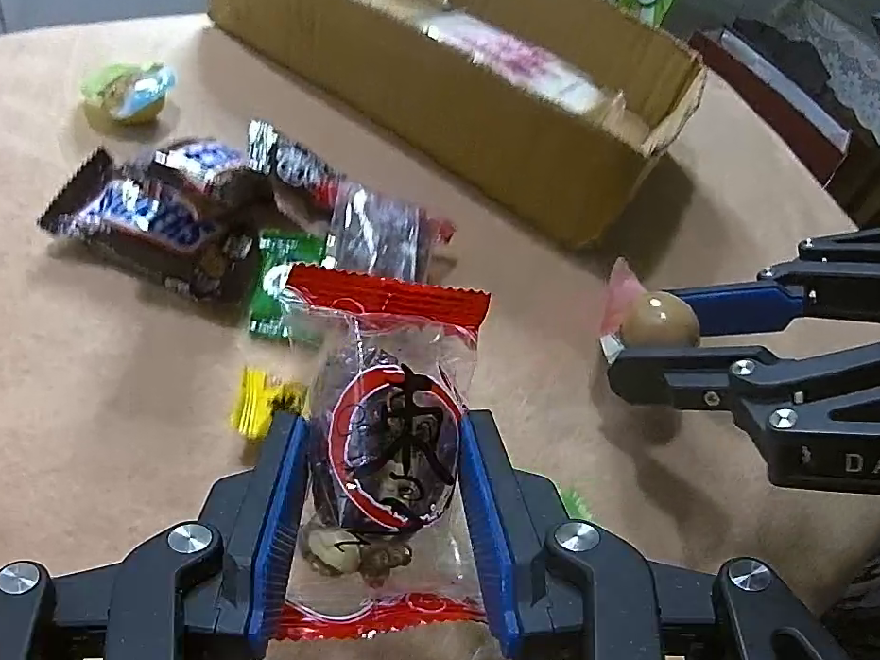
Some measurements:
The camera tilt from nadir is 39 degrees.
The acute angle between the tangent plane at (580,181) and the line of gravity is 7 degrees.
